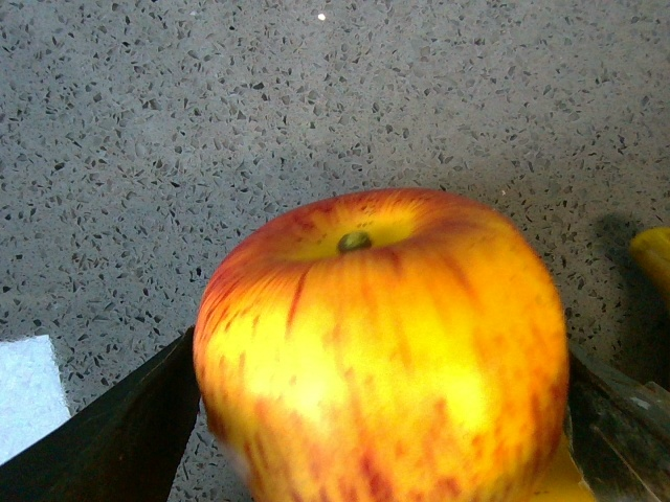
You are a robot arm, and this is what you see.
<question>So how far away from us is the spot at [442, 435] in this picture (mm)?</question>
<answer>61 millimeters</answer>
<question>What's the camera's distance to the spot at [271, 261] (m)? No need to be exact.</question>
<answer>0.08 meters</answer>
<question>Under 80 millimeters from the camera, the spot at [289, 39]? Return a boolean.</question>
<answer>false</answer>
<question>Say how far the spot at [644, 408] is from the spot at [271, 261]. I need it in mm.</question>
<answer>69 millimeters</answer>
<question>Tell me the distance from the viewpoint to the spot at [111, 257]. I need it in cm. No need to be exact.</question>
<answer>13 centimeters</answer>
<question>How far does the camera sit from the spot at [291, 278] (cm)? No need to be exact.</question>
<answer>7 centimeters</answer>
